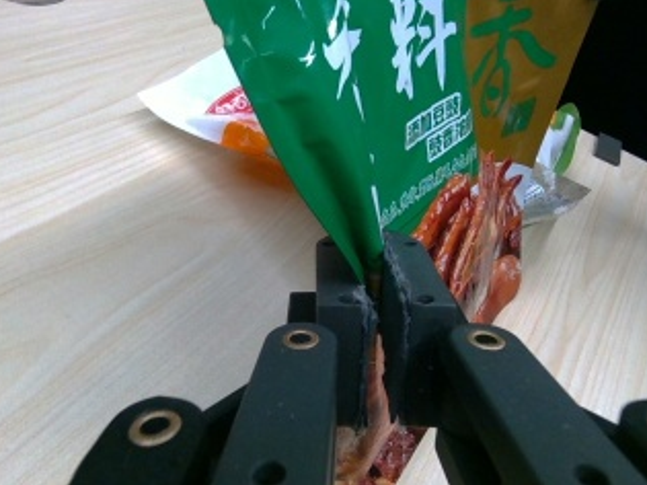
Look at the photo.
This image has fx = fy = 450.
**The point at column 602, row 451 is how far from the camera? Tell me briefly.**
The camera is 5.0 cm from the point at column 602, row 451.

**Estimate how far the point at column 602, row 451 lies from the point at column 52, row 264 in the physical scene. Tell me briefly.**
About 20.3 cm.

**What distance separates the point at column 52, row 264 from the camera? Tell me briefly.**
The depth is 18.9 cm.

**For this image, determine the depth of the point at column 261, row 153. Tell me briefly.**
It's 23.3 cm away.

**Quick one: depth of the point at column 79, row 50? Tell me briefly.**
It's 30.3 cm away.

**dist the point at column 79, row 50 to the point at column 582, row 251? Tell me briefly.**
roughly 35.5 cm

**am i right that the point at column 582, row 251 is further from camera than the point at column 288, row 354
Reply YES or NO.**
YES

